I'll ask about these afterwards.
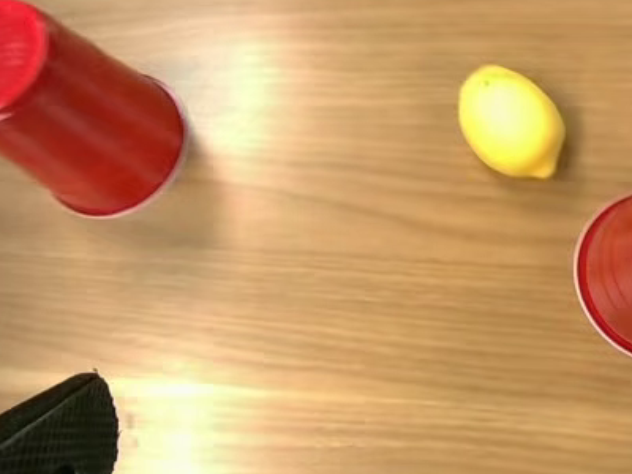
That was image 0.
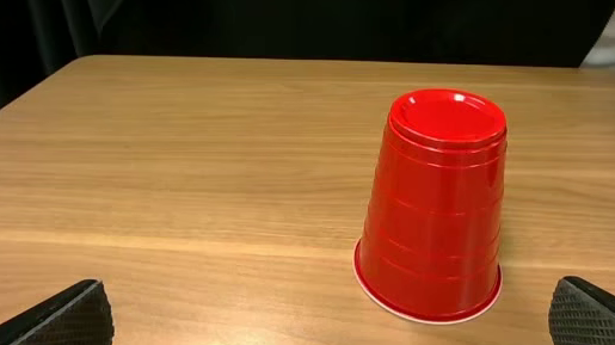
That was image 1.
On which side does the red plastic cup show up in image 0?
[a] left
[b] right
a
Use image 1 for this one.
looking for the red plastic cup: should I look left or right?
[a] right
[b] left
a
